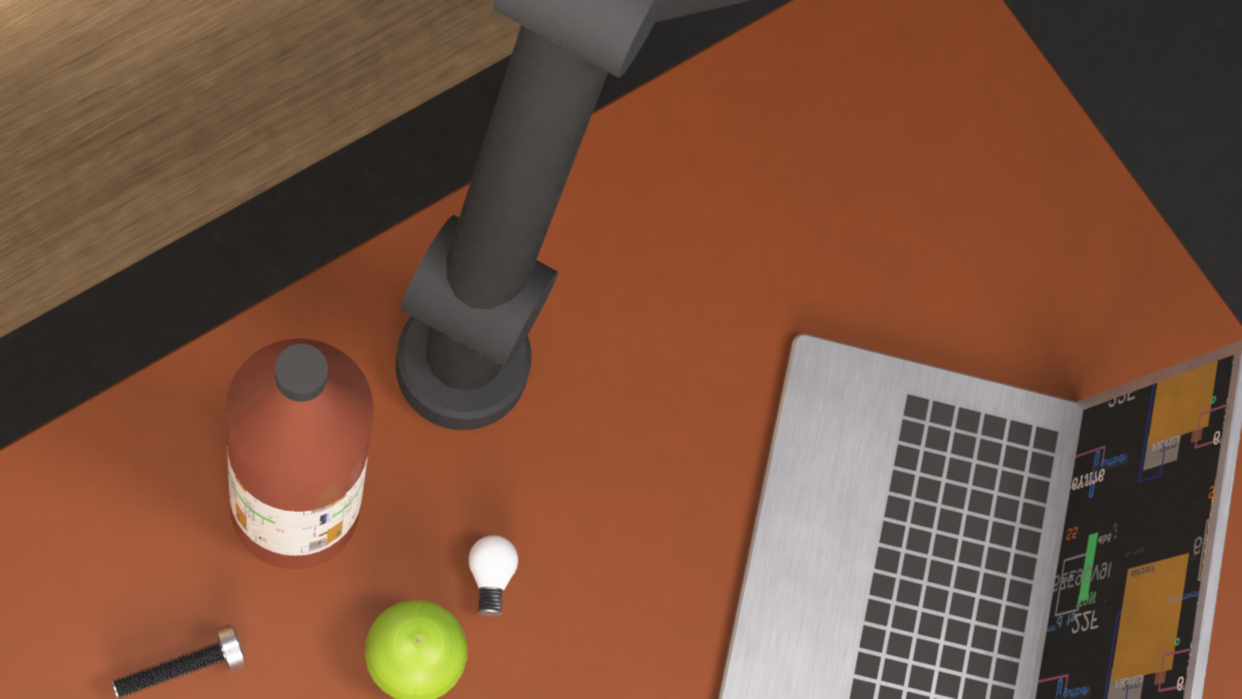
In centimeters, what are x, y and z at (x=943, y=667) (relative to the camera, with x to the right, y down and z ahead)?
(22.1, 21.8, 181.8)

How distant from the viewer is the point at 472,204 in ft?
5.201

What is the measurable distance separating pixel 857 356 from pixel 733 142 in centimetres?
18.5

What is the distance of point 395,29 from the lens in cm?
257.7

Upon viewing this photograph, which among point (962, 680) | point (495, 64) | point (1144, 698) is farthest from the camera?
point (495, 64)

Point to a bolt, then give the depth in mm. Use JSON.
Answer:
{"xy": [186, 663], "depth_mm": 1744}

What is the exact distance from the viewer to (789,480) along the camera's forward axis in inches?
72.68

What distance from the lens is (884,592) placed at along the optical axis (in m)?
1.829

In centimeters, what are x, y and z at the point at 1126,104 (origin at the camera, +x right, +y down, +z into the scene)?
(55.6, -27.0, 292.0)

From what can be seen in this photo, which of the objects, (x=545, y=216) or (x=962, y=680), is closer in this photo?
(x=545, y=216)

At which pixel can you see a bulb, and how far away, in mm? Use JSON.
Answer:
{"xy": [492, 571], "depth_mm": 1781}

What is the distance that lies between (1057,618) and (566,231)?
0.439 metres

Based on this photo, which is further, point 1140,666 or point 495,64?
point 495,64

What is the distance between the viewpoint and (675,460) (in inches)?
72.93

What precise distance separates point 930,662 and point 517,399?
0.336 meters

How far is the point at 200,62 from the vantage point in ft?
7.752

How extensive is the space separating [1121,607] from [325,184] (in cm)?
125.3

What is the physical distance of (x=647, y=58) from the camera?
2863 mm

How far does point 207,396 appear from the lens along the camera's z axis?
5.983ft
